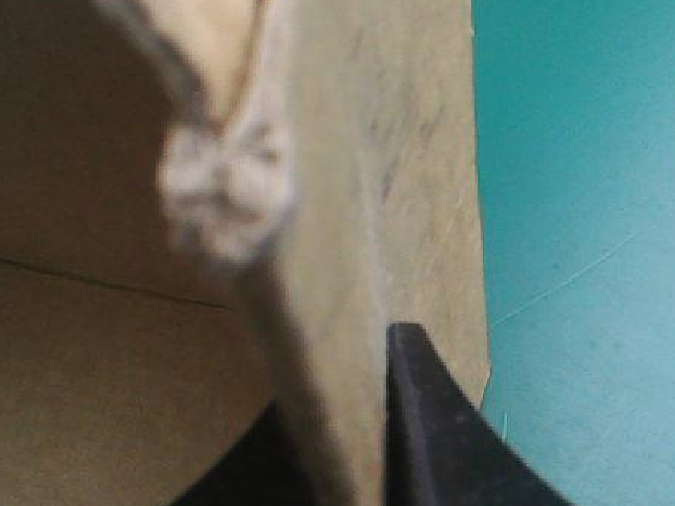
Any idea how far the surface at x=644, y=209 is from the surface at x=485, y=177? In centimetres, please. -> About 5.3cm, straight-line.
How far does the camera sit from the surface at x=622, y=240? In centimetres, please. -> 23.3cm or so.
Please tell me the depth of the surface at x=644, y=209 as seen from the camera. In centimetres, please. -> It's roughly 23.6cm from the lens.
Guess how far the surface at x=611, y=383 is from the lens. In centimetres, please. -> About 21.5cm from the camera.
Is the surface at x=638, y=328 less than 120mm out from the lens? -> No
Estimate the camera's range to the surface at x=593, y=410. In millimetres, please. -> Close to 213mm.
